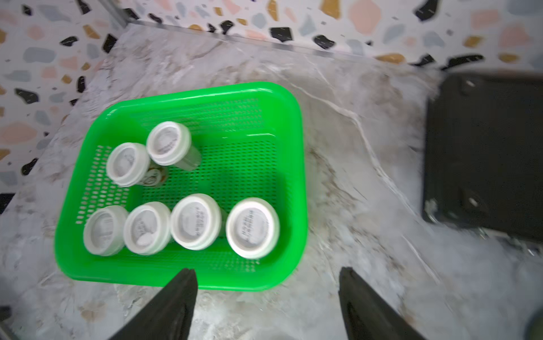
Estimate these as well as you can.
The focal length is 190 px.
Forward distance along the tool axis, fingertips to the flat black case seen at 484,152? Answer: 16.0 cm
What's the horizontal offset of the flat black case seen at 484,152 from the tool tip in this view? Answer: Right by 26.9 cm
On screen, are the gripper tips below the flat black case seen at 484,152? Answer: Yes
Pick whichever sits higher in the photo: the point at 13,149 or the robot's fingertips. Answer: The point at 13,149
